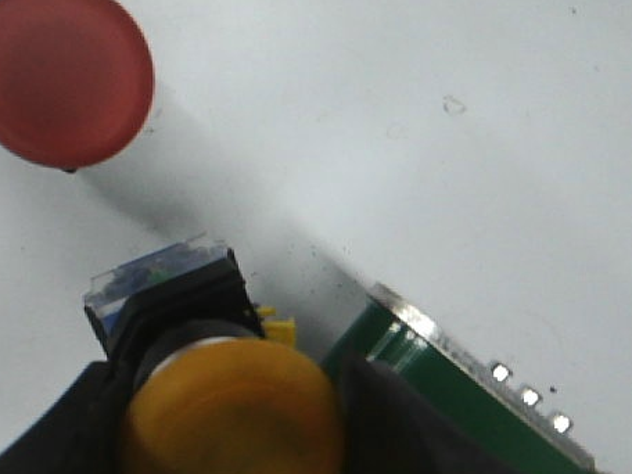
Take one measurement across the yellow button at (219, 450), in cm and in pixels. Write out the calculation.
True size ≈ 3.7 cm
Edges: (121, 462), (343, 437)
Apparent size = sqrt((343 - 121)^2 + (462 - 437)^2) = 223 px
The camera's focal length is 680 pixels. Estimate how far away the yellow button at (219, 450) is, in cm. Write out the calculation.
Distance from the camera = focal length * true size / apparent size = 680 * 3.7 / 223 = 11.3 cm
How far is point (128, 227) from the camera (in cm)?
22.5
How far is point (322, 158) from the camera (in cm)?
23.5
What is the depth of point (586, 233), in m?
0.266
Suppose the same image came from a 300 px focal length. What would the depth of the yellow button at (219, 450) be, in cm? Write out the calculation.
Distance from the camera = focal length * true size / apparent size = 300 * 3.7 / 223 = 5.0 cm
